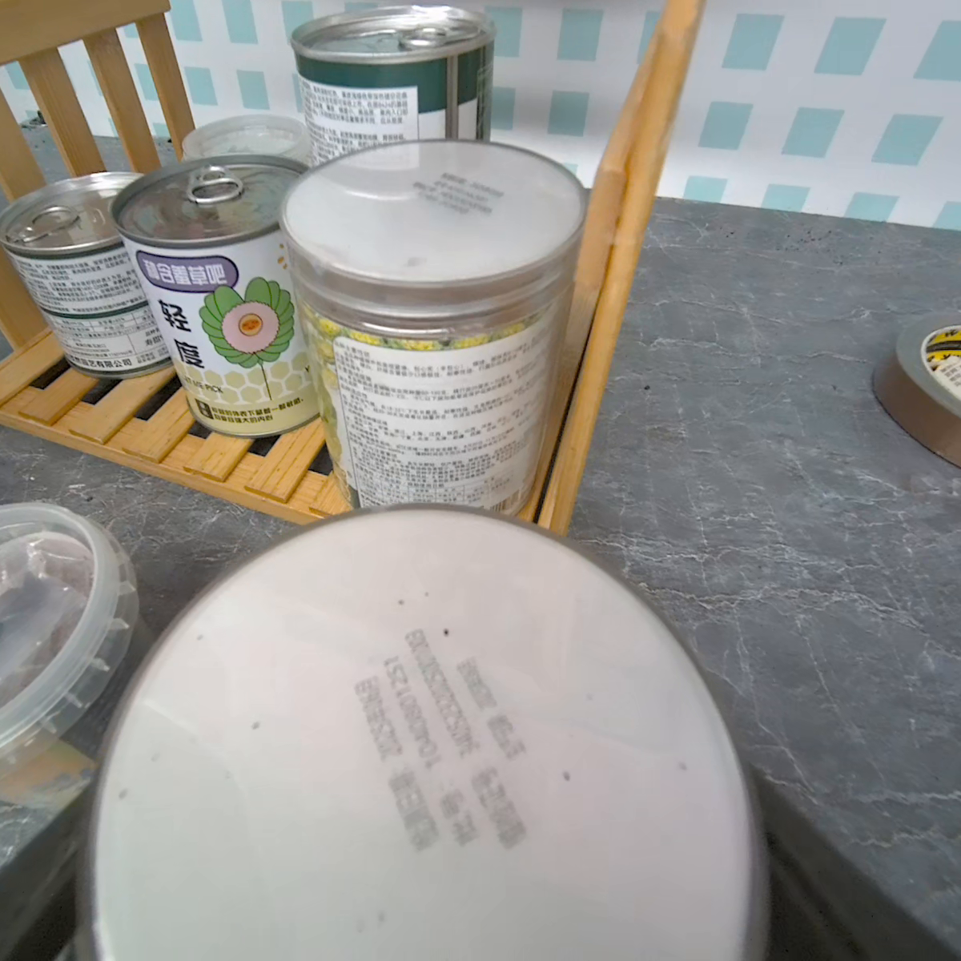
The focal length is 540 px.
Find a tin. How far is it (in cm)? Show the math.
Location: (58, 235)
Edge pixels: (62, 181), (95, 377)
Span in pixels = √((95 − 62)² + (377 − 181)²) = 199 px
Actual span ≈ 9.3 cm
Depth = focal length × actual span / span in pixels = 540 × 9.3 / 199 = 25.2 cm
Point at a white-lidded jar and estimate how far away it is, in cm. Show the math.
Location: (432, 231)
Edge pixels: (302, 319), (562, 329)
Span in pixels = √((562 − 302)² + (329 − 319)²) = 260 px
Actual span ≈ 7.3 cm
Depth = focal length × actual span / span in pixels = 540 × 7.3 / 260 = 15.2 cm
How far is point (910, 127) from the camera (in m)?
0.39
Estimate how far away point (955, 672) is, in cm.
18.5
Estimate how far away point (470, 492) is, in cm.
17.5
